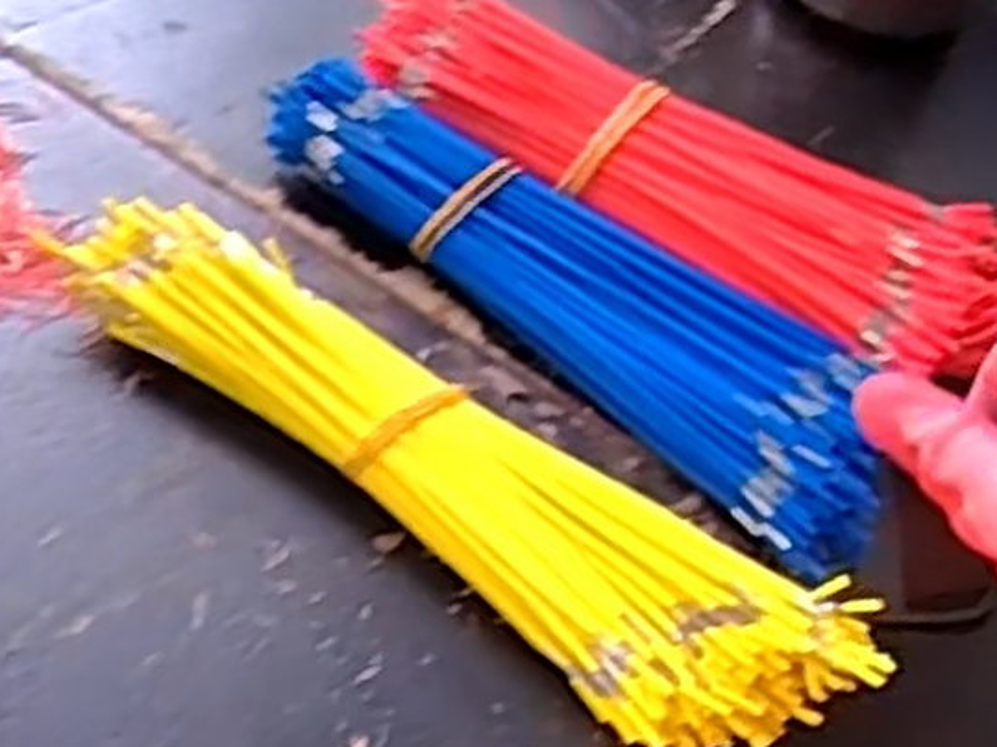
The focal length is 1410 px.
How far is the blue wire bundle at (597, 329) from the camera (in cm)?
47.2
